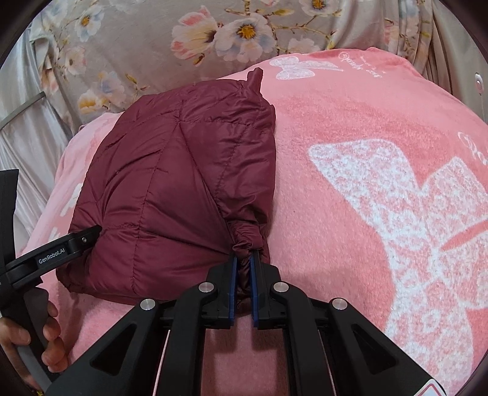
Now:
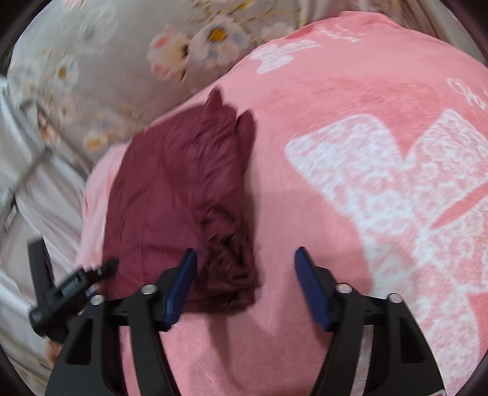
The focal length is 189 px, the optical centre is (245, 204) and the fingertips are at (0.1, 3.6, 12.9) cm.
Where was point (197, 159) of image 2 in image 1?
[233, 140]
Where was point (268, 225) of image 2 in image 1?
[288, 222]
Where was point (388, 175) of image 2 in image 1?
[407, 198]
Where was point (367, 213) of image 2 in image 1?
[389, 227]
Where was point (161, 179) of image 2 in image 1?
[177, 148]
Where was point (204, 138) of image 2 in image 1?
[245, 119]
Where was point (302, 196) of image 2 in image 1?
[326, 199]
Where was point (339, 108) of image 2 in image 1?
[364, 129]
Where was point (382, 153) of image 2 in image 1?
[402, 177]
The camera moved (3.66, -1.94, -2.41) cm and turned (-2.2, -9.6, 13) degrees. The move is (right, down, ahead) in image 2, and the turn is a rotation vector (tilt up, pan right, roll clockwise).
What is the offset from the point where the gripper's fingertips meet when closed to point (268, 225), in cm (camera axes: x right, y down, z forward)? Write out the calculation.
Same point in image 1: (288, 222)
Lens distortion: small
Corrected for the turn = (288, 222) rotated by (2.2, 9.6, -13) degrees = (325, 201)
Shift in x = 325 - 268 = 57 px
Pixels from centre = 325 - 245 = 80 px
Depth = (focal length · move right - pixels from centre · move ahead) / shift = (189 · 3.66 - 80 · (-2.41)) / 57 = (691.74 - (-192.8)) / 57 = 884.54 / 57 = 15.5 cm
Right of the camera = (x - centre x) · depth / focal length = (268 - 245) · 15.5 / 189 = 1.9 cm
Down from the camera = (y - centre y) · depth / focal length = (225 - 204) · 15.5 / 189 = 1.7 cm
From the fingertips = (right, down, depth) - fingertips = (1.9, 1.7, 15.5) - (0.1, 3.6, 12.9) = (1.8, -1.9, 2.6) cm
Would the fingertips close on that exact spot? no
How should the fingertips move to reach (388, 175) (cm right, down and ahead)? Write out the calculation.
Same point in image 1: (407, 198)
Lens distortion: too large to triangulate
Estimated depth ≈ 11.4 cm
Right of the camera ≈ 11.1 cm
Down from the camera ≈ -2.3 cm
From the fingertips = (right, down, depth) - fingertips = (11.1, -2.3, 11.4) - (0.1, 3.6, 12.9) = (11.0, -5.9, -1.5) cm
Would the fingertips close on that exact spot? no
